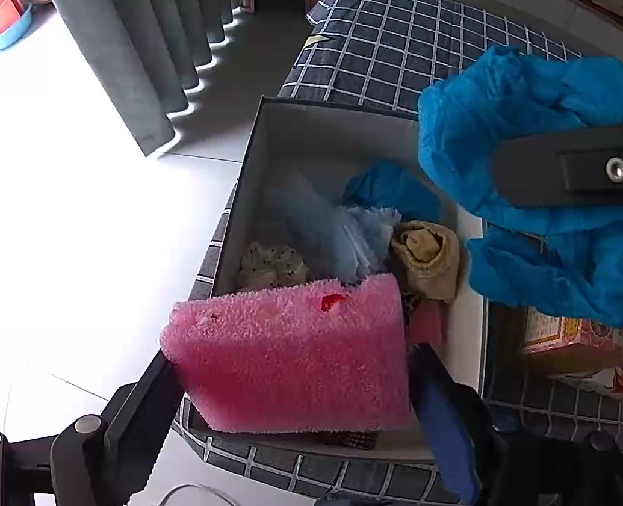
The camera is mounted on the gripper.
I'd like to know the distance between the spot at (246,199) and the mustard cloth seen at (428,254). Use m. -> 0.156 m
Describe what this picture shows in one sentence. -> A gripper holds a fuzzy pink item over an open box of assorted fabric pieces, with bright blue material beside it on a dark checked cloth.
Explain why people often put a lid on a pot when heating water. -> A lid traps heat and steam, so the water boils sooner and uses less energy.
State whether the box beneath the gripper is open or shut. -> Open
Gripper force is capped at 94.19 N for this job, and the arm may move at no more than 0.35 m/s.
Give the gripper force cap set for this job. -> 94.19 N
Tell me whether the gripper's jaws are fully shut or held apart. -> The jaws are held apart, with an item gripped between them.
Tell me the distance from the viewpoint to the blue cloth seen at (392,191). Use m. -> 0.325 m
